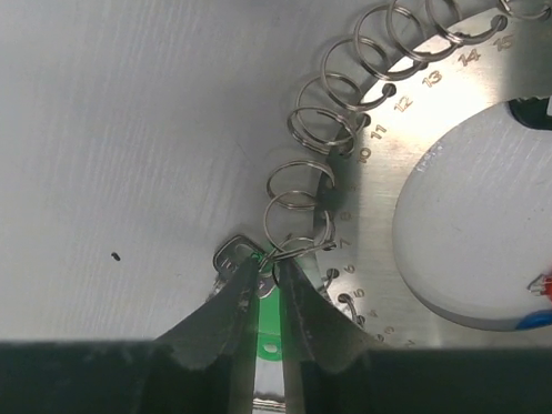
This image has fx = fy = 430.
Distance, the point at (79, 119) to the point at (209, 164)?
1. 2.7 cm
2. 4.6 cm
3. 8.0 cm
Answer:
2
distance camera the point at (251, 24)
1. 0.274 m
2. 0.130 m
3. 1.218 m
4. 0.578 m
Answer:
2
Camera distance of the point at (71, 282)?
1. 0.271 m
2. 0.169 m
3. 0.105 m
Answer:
2
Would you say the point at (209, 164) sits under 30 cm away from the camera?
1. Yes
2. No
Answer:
1
